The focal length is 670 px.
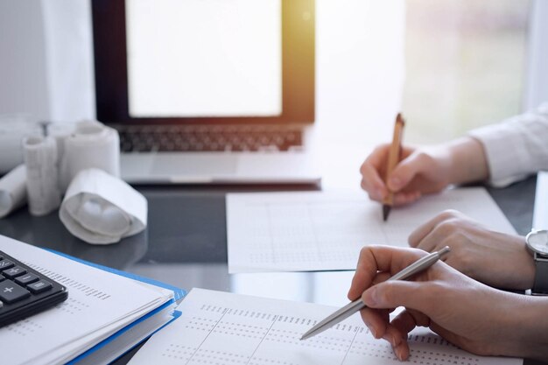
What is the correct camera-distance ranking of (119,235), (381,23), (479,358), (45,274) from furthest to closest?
(381,23) > (119,235) > (45,274) > (479,358)

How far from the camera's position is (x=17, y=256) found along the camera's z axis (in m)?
0.76

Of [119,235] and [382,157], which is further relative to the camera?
[382,157]

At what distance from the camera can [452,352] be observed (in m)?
0.61

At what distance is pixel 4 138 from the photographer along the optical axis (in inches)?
44.9

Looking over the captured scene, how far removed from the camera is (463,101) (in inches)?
97.3

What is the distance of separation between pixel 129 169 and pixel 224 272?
0.42 metres

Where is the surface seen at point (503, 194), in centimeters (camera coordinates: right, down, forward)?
(37, 2, 107)

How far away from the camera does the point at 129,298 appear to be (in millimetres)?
647

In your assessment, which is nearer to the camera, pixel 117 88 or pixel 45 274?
pixel 45 274

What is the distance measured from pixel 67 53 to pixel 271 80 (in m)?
0.43

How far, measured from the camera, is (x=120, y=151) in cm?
122

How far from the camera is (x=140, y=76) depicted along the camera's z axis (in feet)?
3.92

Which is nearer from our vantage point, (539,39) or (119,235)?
(119,235)

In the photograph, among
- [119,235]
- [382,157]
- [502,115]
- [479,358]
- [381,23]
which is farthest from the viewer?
[502,115]

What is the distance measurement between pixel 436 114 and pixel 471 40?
298 mm

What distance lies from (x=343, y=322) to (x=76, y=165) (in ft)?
1.70

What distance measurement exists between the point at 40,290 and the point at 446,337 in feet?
1.26

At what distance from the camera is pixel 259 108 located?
1211 mm

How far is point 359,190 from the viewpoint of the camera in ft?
3.61

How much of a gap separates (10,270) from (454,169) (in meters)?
0.70

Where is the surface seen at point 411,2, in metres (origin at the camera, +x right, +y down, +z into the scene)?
(0.47, -0.61, 2.26)

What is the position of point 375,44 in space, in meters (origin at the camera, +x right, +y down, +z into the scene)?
(0.27, -0.37, 1.77)
